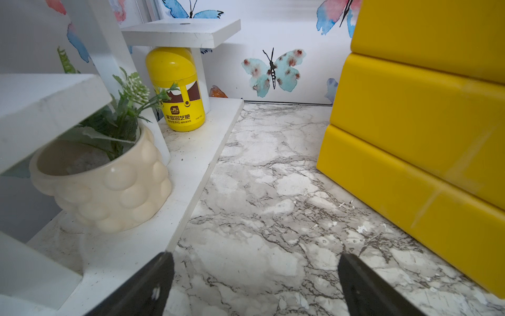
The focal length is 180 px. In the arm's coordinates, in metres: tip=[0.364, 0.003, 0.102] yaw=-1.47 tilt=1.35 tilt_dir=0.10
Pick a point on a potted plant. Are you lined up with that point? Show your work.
Potted plant: pixel (100, 169)
Spot straight below the gripper: (255, 311)
Offset right in the image ≈ -0.131 m
Offset up in the image ≈ 0.070 m
Image right, in the arm's axes = (cos(yaw), sin(yaw)) = (cos(-1.47), sin(-1.47)) = (0.101, -0.995)
Image up, in the arm's axes = (-sin(yaw), cos(yaw)) = (0.995, 0.101)
Move = offset right × image right + offset up × image up = -0.131 × (0.101, -0.995) + 0.070 × (0.995, 0.101) = (0.056, 0.137) m
Target = tip + move = (0.364, 0.003) + (0.056, 0.137) = (0.420, 0.140) m
Length of the move = √(0.056² + 0.137²) = 0.148 m
Lined up (within 0.02 m)? 0.148 ≥ 0.02, so no
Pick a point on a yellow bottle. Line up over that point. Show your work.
Yellow bottle: pixel (169, 62)
Spot straight below the gripper: (255, 311)
Offset right in the image ≈ -0.124 m
Offset up in the image ≈ 0.244 m
Image right, in the arm's axes = (cos(yaw), sin(yaw)) = (cos(-1.47), sin(-1.47)) = (0.101, -0.995)
Image up, in the arm's axes = (-sin(yaw), cos(yaw)) = (0.995, 0.101)
Move = offset right × image right + offset up × image up = -0.124 × (0.101, -0.995) + 0.244 × (0.995, 0.101) = (0.230, 0.148) m
Target = tip + move = (0.364, 0.003) + (0.230, 0.148) = (0.594, 0.151) m
Length of the move = √(0.230² + 0.148²) = 0.274 m
Lined up before moving (within 0.02 m)? 0.274 ≥ 0.02, so no
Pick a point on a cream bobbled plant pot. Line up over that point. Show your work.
Cream bobbled plant pot: pixel (114, 195)
Spot straight below the gripper: (255, 311)
Offset right in the image ≈ -0.132 m
Offset up in the image ≈ 0.068 m
Image right, in the arm's axes = (cos(yaw), sin(yaw)) = (cos(-1.47), sin(-1.47)) = (0.101, -0.995)
Image up, in the arm's axes = (-sin(yaw), cos(yaw)) = (0.995, 0.101)
Move = offset right × image right + offset up × image up = -0.132 × (0.101, -0.995) + 0.068 × (0.995, 0.101) = (0.054, 0.138) m
Target = tip + move = (0.364, 0.003) + (0.054, 0.138) = (0.418, 0.141) m
Length of the move = √(0.054² + 0.138²) = 0.148 m
Lined up before moving (within 0.02 m)? 0.148 ≥ 0.02, so no
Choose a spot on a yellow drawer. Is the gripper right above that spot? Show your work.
Yellow drawer: pixel (432, 116)
Spot straight below the gripper: (255, 311)
Offset right in the image ≈ 0.140 m
Offset up in the image ≈ 0.085 m
Image right, in the arm's axes = (cos(yaw), sin(yaw)) = (cos(-1.47), sin(-1.47)) = (0.101, -0.995)
Image up, in the arm's axes = (-sin(yaw), cos(yaw)) = (0.995, 0.101)
Move = offset right × image right + offset up × image up = 0.140 × (0.101, -0.995) + 0.085 × (0.995, 0.101) = (0.099, -0.131) m
Target = tip + move = (0.364, 0.003) + (0.099, -0.131) = (0.463, -0.128) m
Length of the move = √(0.099² + (-0.131)²) = 0.164 m
Lined up (within 0.02 m)? 0.164 ≥ 0.02, so no
